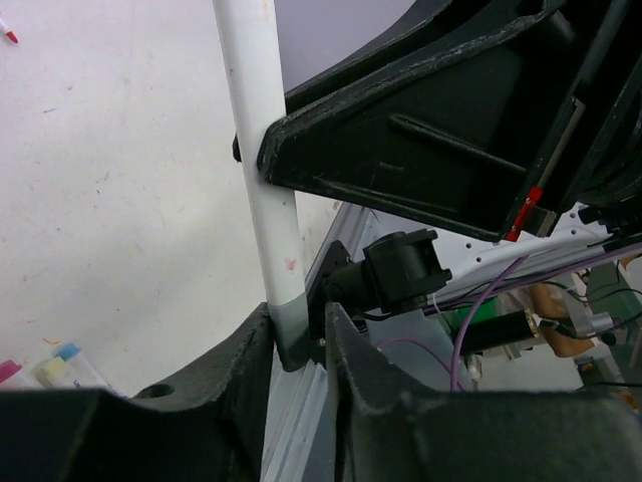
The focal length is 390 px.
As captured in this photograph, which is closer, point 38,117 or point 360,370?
point 360,370

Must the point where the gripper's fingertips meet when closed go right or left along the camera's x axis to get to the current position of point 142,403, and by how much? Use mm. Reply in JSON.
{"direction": "left", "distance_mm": 21}

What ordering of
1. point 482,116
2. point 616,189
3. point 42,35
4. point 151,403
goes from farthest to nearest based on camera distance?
point 42,35, point 616,189, point 482,116, point 151,403

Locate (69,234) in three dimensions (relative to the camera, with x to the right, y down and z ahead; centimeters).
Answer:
(-17.6, -0.7, 26.5)

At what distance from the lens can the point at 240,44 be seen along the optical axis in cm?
8.5

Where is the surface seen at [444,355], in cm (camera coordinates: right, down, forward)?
(24.6, 23.4, 81.6)

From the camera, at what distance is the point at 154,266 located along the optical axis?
0.31 meters

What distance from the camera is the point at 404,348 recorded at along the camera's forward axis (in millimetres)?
654

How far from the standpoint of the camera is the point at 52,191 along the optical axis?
0.27 metres

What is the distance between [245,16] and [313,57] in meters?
0.61

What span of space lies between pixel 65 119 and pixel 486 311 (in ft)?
3.13

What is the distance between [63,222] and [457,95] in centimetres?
26.8

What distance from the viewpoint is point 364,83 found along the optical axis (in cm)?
10.1

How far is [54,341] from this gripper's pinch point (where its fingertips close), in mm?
182

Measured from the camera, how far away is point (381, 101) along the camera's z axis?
10.0 cm

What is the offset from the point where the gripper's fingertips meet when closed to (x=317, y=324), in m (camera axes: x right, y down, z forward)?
(-0.003, 0.071, 0.316)

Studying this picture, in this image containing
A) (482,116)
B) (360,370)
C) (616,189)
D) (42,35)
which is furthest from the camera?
(42,35)

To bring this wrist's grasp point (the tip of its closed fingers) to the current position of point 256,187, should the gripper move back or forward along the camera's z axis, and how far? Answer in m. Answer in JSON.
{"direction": "back", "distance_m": 0.047}

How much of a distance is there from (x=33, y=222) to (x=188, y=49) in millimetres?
301

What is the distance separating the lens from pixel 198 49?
47.4cm

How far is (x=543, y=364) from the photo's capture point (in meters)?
2.05

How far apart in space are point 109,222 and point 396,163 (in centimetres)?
26.0

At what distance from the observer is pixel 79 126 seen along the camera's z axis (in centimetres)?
30.1

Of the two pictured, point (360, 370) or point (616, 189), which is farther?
point (616, 189)

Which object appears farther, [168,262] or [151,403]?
[168,262]

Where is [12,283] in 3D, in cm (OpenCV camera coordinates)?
(-18.5, 2.3, 22.7)

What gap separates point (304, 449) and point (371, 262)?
0.666ft
